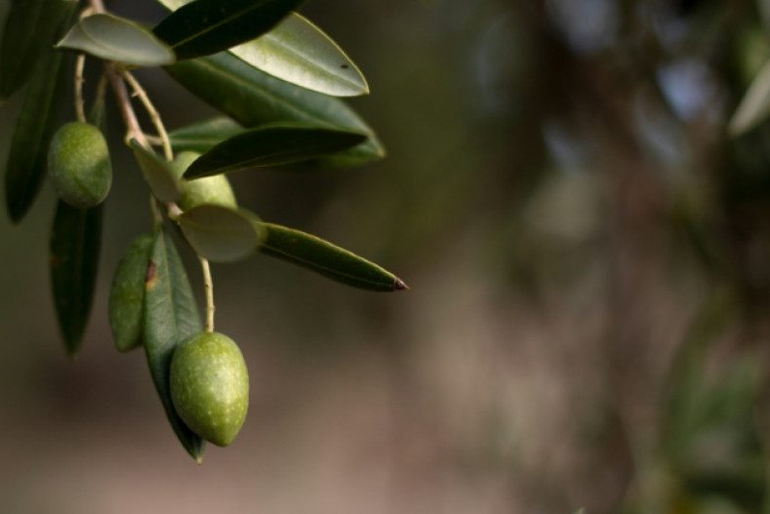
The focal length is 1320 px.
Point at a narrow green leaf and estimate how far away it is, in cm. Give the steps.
Position in the image: (169, 327)
Endpoints: (161, 229), (194, 458)
Size in pixels = sqrt((194 - 161)^2 + (458 - 229)^2) = 231 px
True size: about 4.5 cm
Depth = focal length * true size / size in pixels = 1320 * 4.5 / 231 = 25.7 cm
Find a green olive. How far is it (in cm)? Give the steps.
Position in the image: (210, 386)
Endpoints: (200, 333), (221, 446)
Size in pixels = sqrt((221 - 200)^2 + (446 - 333)^2) = 115 px
True size: about 2.1 cm
Depth = focal length * true size / size in pixels = 1320 * 2.1 / 115 = 24.1 cm
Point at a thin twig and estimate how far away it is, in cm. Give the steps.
Position in the image: (150, 112)
Endpoints: (126, 69), (172, 159)
Size in pixels = sqrt((172 - 126)^2 + (159 - 69)^2) = 101 px
True size: about 2.0 cm
Depth = focal length * true size / size in pixels = 1320 * 2.0 / 101 = 26.1 cm
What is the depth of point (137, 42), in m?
0.240
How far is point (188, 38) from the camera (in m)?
0.256
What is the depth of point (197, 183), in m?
0.258
